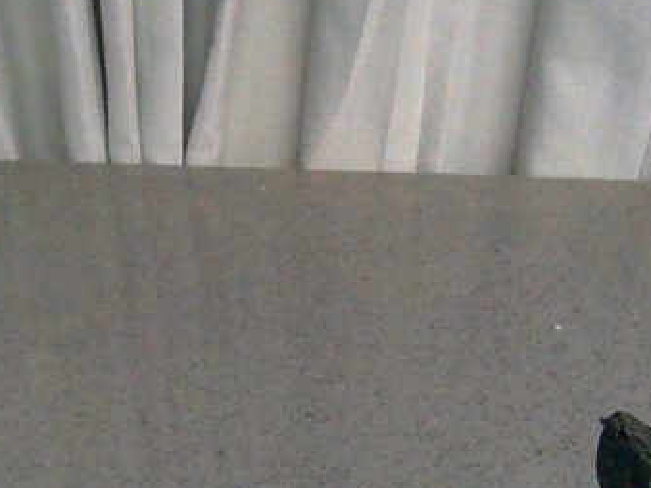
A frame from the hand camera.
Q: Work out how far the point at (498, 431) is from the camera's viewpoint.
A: Looks like 42.0 centimetres.
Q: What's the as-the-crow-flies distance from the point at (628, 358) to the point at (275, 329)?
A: That's roughly 21.1 centimetres.
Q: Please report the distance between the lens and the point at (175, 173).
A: Around 67.1 centimetres.
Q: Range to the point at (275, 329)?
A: Maybe 48.7 centimetres.
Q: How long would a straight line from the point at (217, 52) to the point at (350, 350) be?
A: My estimate is 28.2 centimetres.
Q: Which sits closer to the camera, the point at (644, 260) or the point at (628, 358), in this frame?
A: Should be the point at (628, 358).
